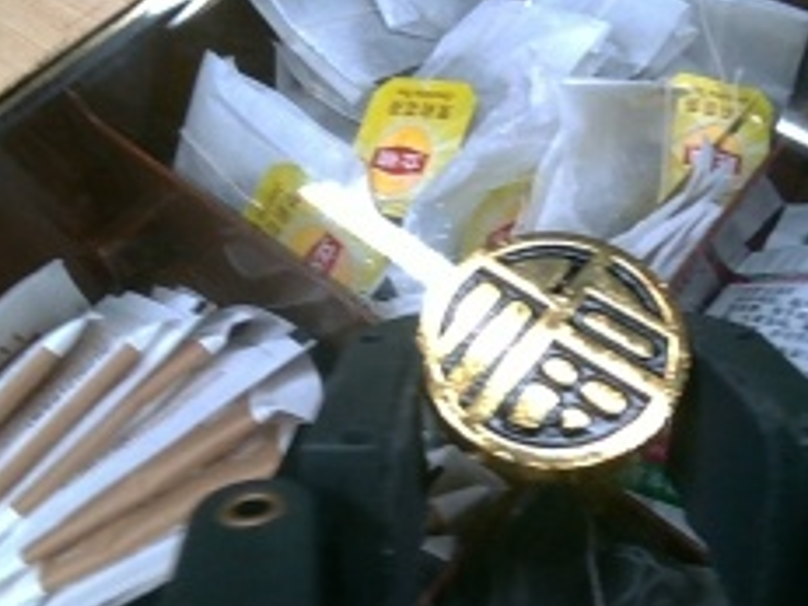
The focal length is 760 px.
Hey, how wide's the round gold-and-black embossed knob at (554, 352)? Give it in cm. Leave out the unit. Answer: 3.2
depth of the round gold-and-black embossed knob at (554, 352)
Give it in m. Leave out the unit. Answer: 0.091
